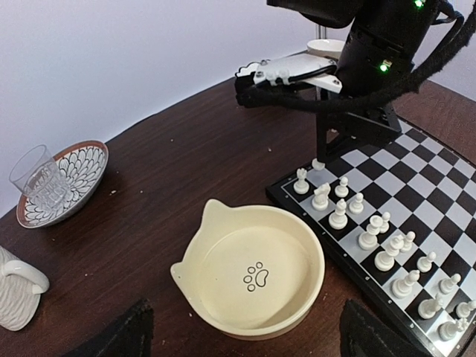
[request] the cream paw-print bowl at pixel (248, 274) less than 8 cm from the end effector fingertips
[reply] No.
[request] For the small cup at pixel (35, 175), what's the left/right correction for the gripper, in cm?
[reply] 31.9 cm left.
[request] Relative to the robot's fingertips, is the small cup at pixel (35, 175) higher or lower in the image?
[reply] Higher.
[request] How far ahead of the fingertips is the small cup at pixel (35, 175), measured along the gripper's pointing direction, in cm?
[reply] Around 20.1 cm.
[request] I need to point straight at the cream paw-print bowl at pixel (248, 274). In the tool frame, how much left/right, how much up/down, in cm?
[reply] 0.1 cm right; 8.6 cm down.
